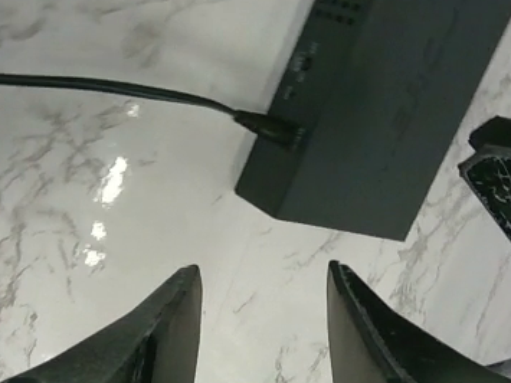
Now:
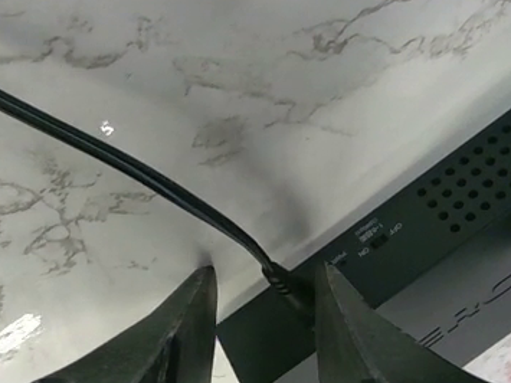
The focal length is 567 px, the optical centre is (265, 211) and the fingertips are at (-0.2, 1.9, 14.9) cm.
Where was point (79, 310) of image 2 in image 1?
[127, 211]
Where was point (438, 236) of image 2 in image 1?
[342, 36]
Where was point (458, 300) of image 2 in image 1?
[397, 79]
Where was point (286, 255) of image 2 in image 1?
[254, 104]
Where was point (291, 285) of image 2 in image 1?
[260, 122]
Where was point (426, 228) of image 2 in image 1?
[332, 35]
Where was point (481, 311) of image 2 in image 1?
[431, 80]
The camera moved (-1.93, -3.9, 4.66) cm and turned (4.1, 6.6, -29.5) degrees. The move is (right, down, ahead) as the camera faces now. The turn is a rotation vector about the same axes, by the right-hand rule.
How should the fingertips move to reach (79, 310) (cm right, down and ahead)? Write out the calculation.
Same point in image 1: (127, 211)
Lens distortion: small
Without the rotation = (127, 211) rotated by (-4.1, -6.6, 29.5) degrees = (67, 163)
Parallax in y = 163 - 310 = -147 px
Pixels from centre = 163 - 211 = -48 px
Depth = (focal length * move down - pixels from centre * move ahead) / parallax = (567 * (-3.9) - (-48) * 4.66) / (-147) = (-2211.3 - (-223.68)) / (-147) = -1987.62 / (-147) = 13.5 cm
Right of the camera = (x - centre x) * depth / focal length = (79 - 265) * 13.5 / 567 = -4.4 cm
Down from the camera = (y - centre y) * depth / focal length = (310 - 211) * 13.5 / 567 = 2.4 cm
From the fingertips = (right, down, depth) - fingertips = (-4.4, 2.4, 13.5) - (-0.2, 1.9, 14.9) = (-4.2, 0.5, -1.4) cm
Is that point where the fingertips would close? maybe
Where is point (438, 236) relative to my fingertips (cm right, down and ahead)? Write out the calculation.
Same point in image 1: (342, 36)
Lens distortion: small
Without the rotation = (342, 36) rotated by (-4.1, -6.6, 29.5) degrees = (342, 122)
Parallax in y = 122 - 236 = -114 px
Pixels from centre = 122 - 211 = -89 px
Depth = (focal length * move down - pixels from centre * move ahead) / parallax = (567 * (-3.9) - (-89) * 4.66) / (-114) = (-2211.3 - (-414.74)) / (-114) = -1796.56 / (-114) = 15.8 cm
Right of the camera = (x - centre x) * depth / focal length = (438 - 265) * 15.8 / 567 = 4.8 cm
Down from the camera = (y - centre y) * depth / focal length = (236 - 211) * 15.8 / 567 = 0.7 cm
From the fingertips = (right, down, depth) - fingertips = (4.8, 0.7, 15.8) - (-0.2, 1.9, 14.9) = (5.0, -1.2, 0.9) cm
Is that point where the fingertips would close? maybe
